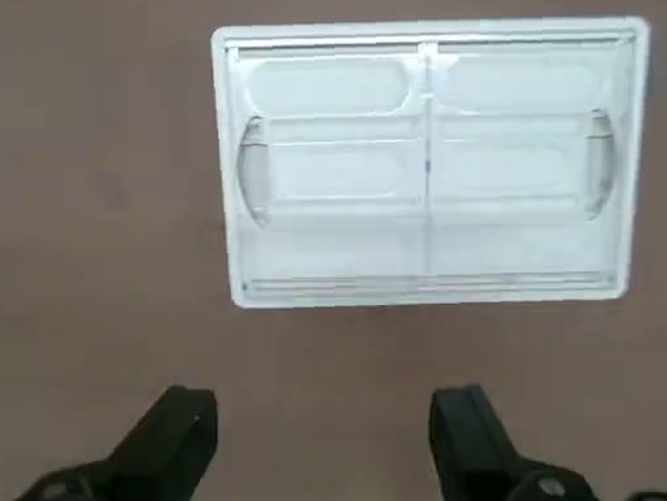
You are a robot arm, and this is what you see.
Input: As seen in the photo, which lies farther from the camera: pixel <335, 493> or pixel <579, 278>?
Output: pixel <335, 493>
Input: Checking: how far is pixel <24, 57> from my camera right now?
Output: 0.530 m
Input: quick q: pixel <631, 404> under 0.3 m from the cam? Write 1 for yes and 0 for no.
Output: 0
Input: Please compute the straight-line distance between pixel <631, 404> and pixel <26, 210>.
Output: 0.733 m
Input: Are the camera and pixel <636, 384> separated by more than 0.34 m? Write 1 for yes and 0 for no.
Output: 1
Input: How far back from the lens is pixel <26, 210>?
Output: 0.569 m
